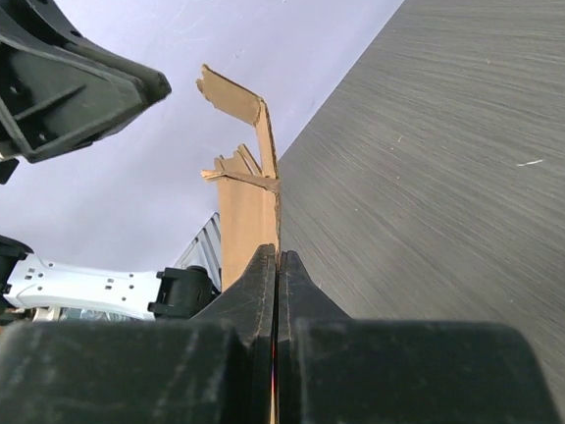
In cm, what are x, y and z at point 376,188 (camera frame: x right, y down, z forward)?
(13.0, -3.2, 53.3)

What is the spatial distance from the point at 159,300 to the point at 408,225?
0.335 metres

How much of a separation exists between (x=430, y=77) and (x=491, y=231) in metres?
0.275

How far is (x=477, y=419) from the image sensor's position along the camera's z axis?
0.030 metres

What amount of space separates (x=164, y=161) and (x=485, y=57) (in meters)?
0.580

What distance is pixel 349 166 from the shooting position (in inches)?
23.59

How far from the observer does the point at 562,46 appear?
42.1cm

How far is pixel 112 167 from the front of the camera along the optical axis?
2.425ft

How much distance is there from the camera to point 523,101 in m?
0.427

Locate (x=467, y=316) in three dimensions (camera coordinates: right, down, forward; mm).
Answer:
(178, 100, 367)

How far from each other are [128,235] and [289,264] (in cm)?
77.5

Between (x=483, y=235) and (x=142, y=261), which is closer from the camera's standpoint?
(x=483, y=235)

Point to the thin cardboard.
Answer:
[247, 224]

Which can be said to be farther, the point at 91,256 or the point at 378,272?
the point at 91,256

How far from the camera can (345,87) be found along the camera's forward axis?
2.328 feet

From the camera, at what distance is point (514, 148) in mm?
409

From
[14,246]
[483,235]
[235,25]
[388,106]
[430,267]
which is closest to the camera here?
[483,235]

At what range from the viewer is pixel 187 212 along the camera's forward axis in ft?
2.758
